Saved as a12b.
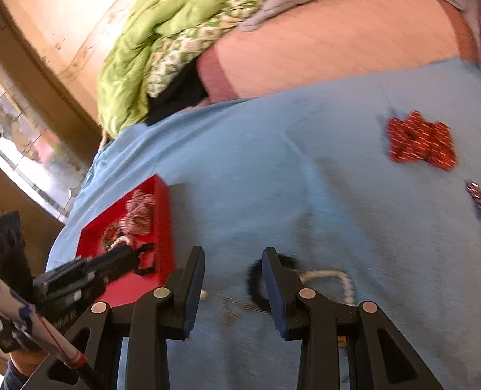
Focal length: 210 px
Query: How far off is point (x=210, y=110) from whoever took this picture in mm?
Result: 506 millimeters
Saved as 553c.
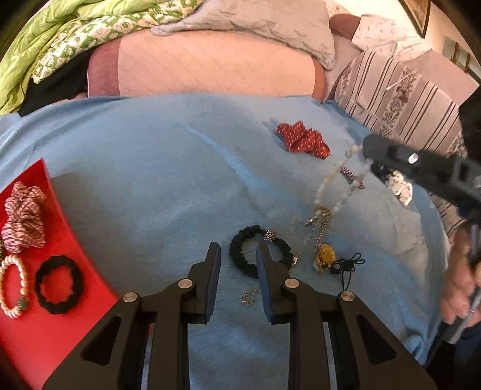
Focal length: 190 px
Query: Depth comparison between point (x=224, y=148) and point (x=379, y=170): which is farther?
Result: point (x=379, y=170)
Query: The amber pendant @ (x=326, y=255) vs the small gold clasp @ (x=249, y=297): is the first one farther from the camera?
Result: yep
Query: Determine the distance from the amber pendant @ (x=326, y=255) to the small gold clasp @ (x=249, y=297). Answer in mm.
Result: 93 millimeters
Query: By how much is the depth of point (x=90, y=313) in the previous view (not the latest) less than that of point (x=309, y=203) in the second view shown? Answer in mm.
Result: 162 millimeters
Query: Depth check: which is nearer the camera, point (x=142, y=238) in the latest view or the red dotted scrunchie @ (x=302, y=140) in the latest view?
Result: point (x=142, y=238) in the latest view
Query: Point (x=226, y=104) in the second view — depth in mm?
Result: 371 millimeters
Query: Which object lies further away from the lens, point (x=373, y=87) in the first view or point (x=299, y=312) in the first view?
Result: point (x=373, y=87) in the first view
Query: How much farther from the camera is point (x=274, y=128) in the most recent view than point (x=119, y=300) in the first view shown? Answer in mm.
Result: 89 millimeters
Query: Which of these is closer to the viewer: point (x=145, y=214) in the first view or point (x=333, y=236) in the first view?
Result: point (x=333, y=236) in the first view
